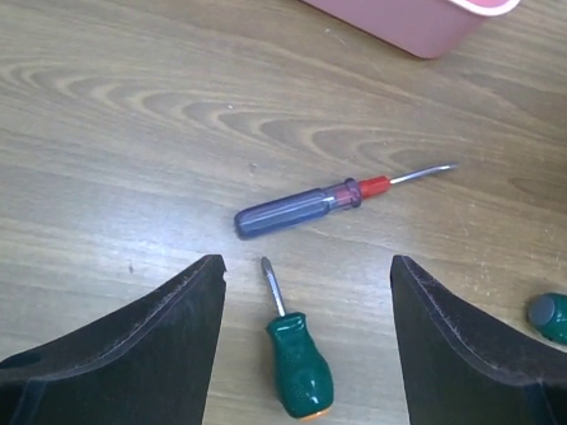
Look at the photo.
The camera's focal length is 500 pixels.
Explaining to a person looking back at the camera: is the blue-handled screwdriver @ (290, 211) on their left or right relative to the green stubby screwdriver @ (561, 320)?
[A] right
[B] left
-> [A]
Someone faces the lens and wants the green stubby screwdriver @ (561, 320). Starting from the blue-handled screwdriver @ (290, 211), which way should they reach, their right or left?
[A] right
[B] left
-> [B]
